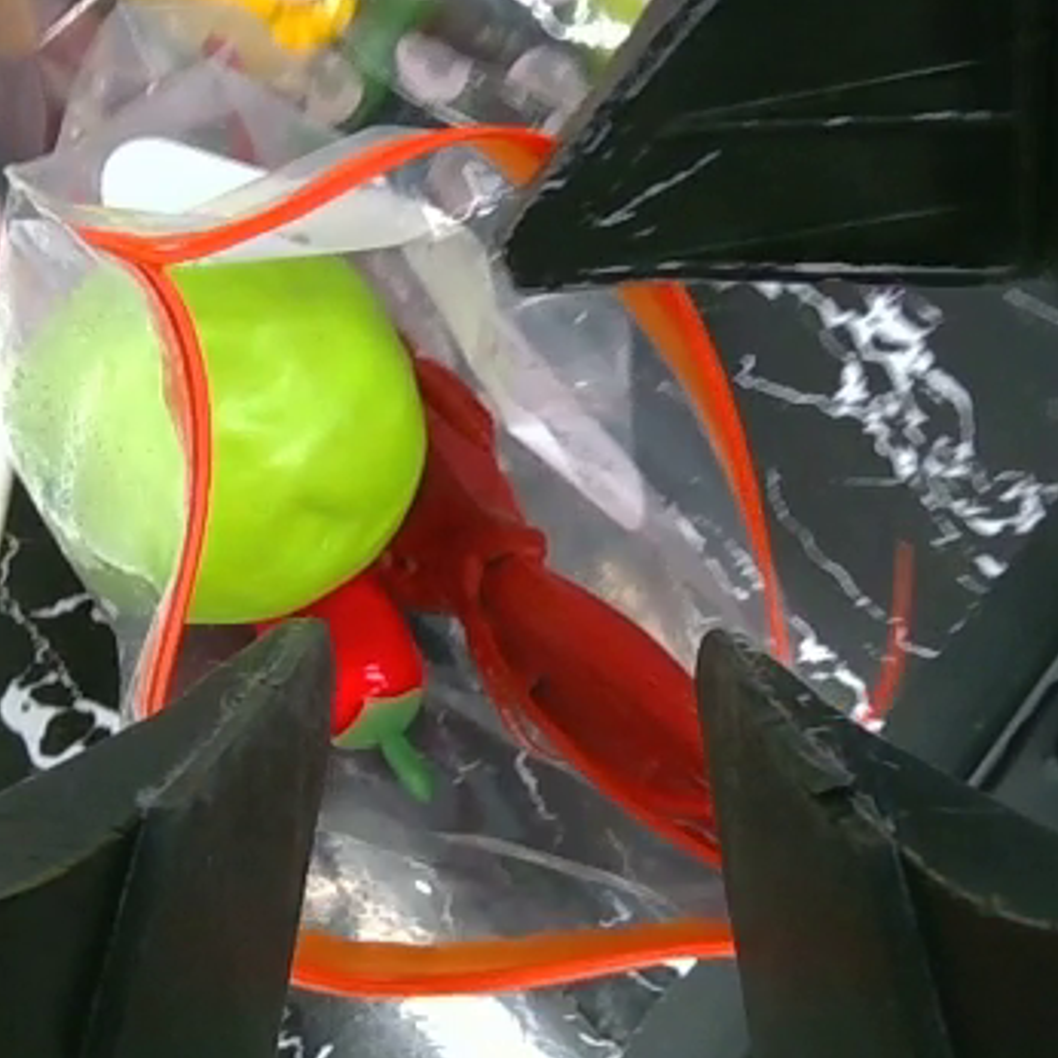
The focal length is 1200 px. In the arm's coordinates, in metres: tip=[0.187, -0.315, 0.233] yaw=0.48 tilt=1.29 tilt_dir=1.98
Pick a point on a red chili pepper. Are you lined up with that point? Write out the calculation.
Red chili pepper: at (380, 668)
Where the gripper would land if lowered vertically: (337, 876)
Offset right in the picture ≈ -0.003 m
Offset up in the picture ≈ 0.032 m
Picture right, in the arm's axes = (cos(yaw), sin(yaw)) = (cos(0.48), sin(0.48)) = (0.887, 0.462)
Picture up, in the arm's axes = (-sin(yaw), cos(yaw)) = (-0.462, 0.887)
Move = offset right × picture right + offset up × picture up = -0.003 × (0.887, 0.462) + 0.032 × (-0.462, 0.887) = (-0.017, 0.027) m
Goal = tip + move = (0.187, -0.315) + (-0.017, 0.027) = (0.170, -0.288) m
Distance to move = √((-0.017)² + 0.027²) = 0.032 m
Lined up (within 0.02 m)? 0.032 ≥ 0.02, so no
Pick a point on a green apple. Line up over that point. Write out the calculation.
Green apple: at (313, 386)
Where the gripper would land if lowered vertically: (337, 876)
Offset right in the picture ≈ -0.026 m
Offset up in the picture ≈ 0.065 m
Picture right, in the arm's axes = (cos(yaw), sin(yaw)) = (cos(0.48), sin(0.48)) = (0.887, 0.462)
Picture up, in the arm's axes = (-sin(yaw), cos(yaw)) = (-0.462, 0.887)
Move = offset right × picture right + offset up × picture up = -0.026 × (0.887, 0.462) + 0.065 × (-0.462, 0.887) = (-0.053, 0.046) m
Goal = tip + move = (0.187, -0.315) + (-0.053, 0.046) = (0.134, -0.269) m
Distance to move = √((-0.053)² + 0.046²) = 0.070 m
Lined up before moving (within 0.02 m)? 0.070 ≥ 0.02, so no
